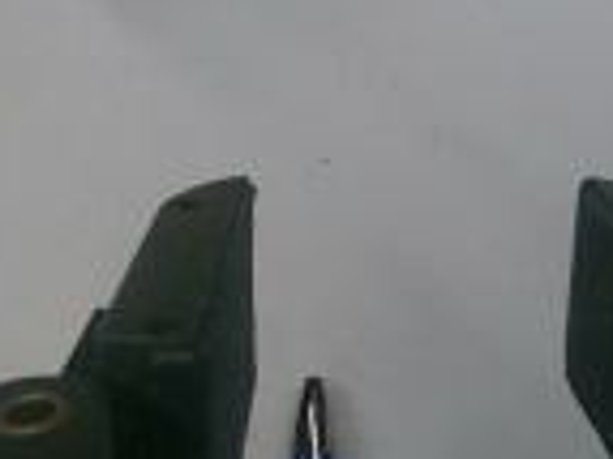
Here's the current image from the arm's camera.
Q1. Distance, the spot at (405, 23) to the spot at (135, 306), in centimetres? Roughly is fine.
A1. Approximately 15 centimetres.

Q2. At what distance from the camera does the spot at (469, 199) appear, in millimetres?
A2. Approximately 190 millimetres.

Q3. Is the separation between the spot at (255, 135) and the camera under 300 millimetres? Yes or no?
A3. Yes.

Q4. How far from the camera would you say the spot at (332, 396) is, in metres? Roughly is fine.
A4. Approximately 0.18 metres.

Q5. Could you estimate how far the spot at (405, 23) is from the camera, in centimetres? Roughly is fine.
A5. Approximately 21 centimetres.

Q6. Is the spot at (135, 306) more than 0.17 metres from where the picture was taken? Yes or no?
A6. No.

